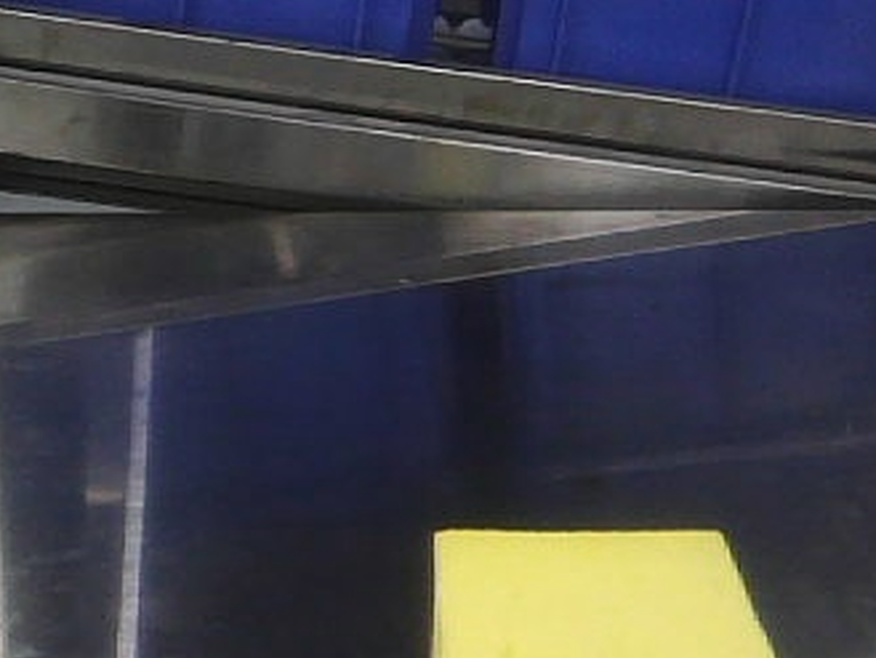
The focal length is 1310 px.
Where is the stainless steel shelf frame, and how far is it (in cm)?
(59, 179), 76.7 cm
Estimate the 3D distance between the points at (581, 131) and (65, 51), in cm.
28.5
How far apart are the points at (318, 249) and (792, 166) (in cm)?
26.6
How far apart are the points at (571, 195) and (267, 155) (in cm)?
16.1
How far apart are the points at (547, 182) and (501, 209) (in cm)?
2.8
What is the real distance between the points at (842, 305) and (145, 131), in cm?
41.7
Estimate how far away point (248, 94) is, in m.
0.718
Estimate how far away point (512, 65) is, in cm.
74.8
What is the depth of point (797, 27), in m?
0.733
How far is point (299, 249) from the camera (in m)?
0.710
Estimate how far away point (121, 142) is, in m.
0.687
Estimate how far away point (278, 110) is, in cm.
72.2
